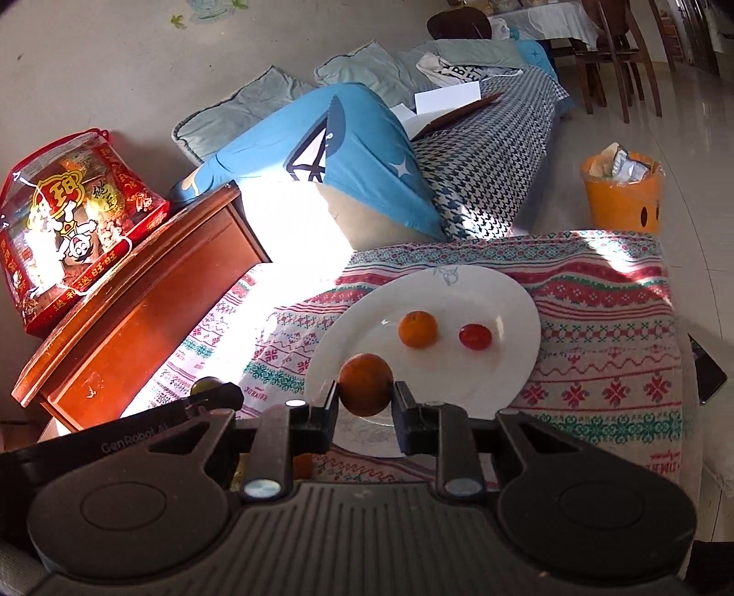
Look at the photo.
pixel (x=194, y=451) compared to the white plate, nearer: pixel (x=194, y=451)
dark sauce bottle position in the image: no dark sauce bottle in view
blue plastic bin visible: no
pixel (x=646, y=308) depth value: 0.191m
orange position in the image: (x=365, y=385)
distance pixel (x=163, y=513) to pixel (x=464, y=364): 0.233m
